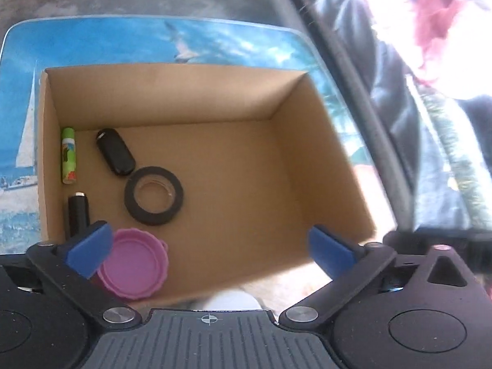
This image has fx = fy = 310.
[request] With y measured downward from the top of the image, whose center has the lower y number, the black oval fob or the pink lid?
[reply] The black oval fob
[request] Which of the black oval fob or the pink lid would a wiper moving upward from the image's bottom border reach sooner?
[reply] The pink lid
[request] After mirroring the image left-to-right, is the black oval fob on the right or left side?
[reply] Right
